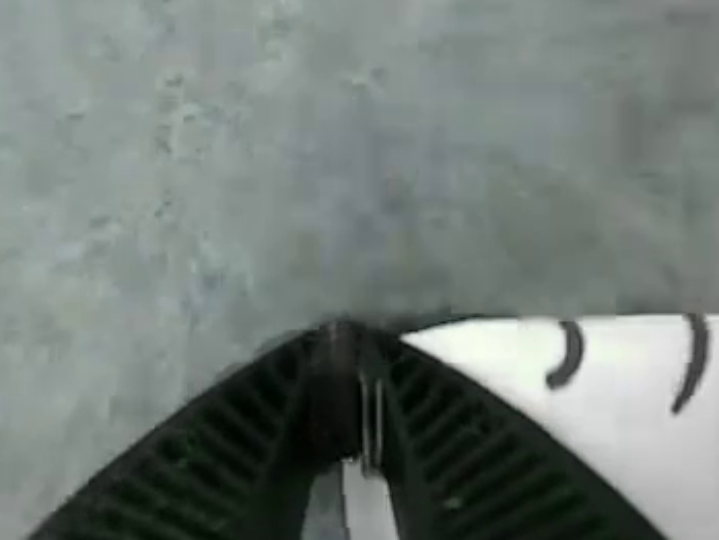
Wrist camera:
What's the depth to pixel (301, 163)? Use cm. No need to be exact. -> 13 centimetres
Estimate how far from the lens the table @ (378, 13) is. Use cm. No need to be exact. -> 12 centimetres
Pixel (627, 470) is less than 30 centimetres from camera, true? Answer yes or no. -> yes
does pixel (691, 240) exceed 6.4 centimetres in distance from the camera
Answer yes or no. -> yes
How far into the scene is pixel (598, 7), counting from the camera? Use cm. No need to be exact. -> 13 centimetres
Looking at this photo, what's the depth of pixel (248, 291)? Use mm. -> 127 millimetres
